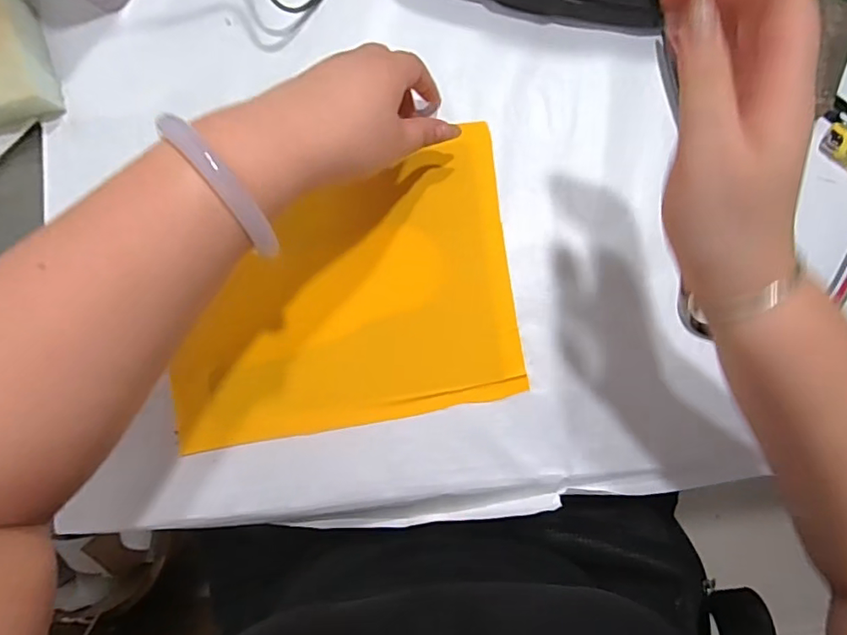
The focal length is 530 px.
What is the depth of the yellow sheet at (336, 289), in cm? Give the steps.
Edge pixels: (169, 374), (517, 314)
True size ≈ 26.3 cm
Apparent size = sqrt((517 - 169)^2 + (374 - 314)^2) = 353 px
Distance = focal length * true size / apparent size = 530 * 26.3 / 353 = 39.5 cm
